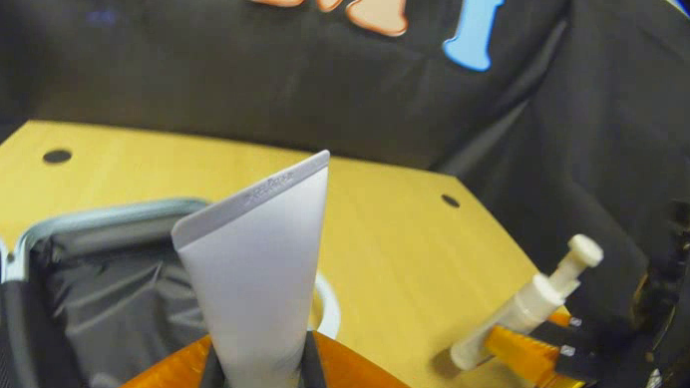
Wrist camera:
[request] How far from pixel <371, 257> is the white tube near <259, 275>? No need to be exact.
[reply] Taking depth into account, the white tube near <259, 275> and pixel <371, 257> are 0.39 m apart.
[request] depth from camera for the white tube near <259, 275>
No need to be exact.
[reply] As far as I can tell, the white tube near <259, 275> is 0.08 m from the camera.
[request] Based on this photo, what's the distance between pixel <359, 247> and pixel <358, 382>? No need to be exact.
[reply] The vector from pixel <359, 247> to pixel <358, 382> has a length of 0.37 m.
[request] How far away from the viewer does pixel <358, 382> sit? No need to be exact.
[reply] The camera depth at pixel <358, 382> is 0.09 m.
